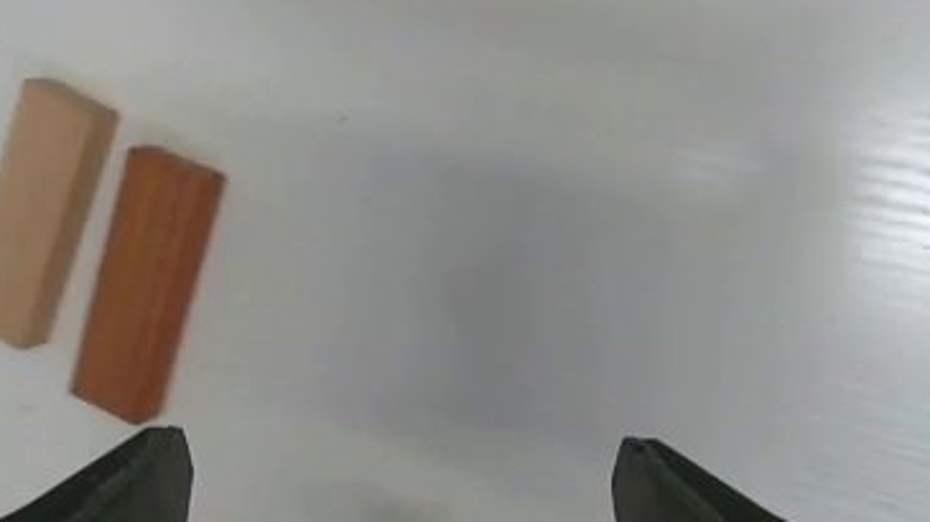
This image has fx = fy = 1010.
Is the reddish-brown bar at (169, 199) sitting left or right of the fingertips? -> left
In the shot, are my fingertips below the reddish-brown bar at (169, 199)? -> yes
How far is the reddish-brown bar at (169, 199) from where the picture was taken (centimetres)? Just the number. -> 31.6
